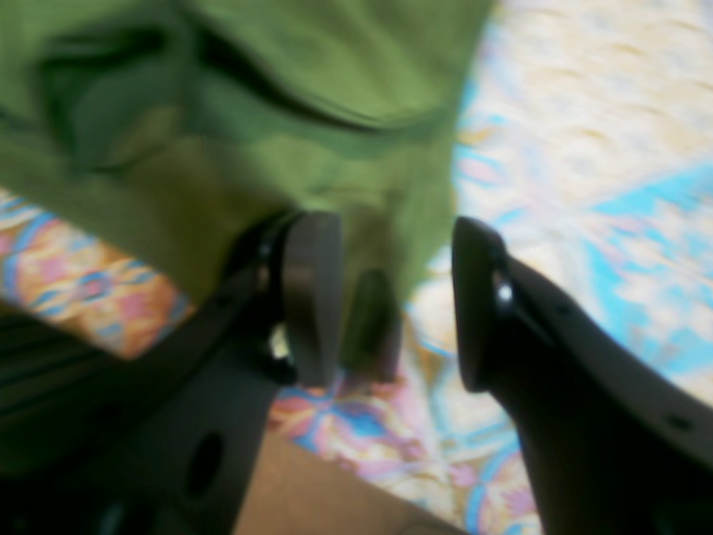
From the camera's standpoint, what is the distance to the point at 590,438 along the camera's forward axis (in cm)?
6.0

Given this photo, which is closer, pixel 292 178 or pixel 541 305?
pixel 541 305

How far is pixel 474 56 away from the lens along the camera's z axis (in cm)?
18.1

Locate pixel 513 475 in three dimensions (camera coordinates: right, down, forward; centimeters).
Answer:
(7.3, 9.7, 18.3)

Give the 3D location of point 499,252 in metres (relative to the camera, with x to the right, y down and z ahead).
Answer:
(0.031, -0.003, 0.086)

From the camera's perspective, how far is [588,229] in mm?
177

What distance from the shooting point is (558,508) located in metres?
0.071

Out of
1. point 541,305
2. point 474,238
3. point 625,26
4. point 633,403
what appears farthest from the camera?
point 625,26

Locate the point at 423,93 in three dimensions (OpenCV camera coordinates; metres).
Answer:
(0.030, -0.078, 0.179)

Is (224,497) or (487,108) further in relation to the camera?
(487,108)

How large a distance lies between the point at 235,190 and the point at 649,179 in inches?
7.17

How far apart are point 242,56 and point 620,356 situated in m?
0.180

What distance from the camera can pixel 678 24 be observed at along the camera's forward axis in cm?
17.1

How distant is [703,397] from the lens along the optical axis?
173mm

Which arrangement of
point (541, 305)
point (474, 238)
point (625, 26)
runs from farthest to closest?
point (625, 26) > point (474, 238) > point (541, 305)

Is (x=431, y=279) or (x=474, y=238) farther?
(x=431, y=279)

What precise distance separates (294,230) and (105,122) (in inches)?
5.26

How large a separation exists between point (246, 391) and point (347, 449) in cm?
12.2

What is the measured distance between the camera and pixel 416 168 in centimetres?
18.3

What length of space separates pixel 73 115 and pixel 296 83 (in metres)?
0.097

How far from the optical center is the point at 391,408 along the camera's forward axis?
0.616ft

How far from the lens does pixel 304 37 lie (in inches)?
7.06

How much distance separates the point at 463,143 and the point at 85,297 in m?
0.190
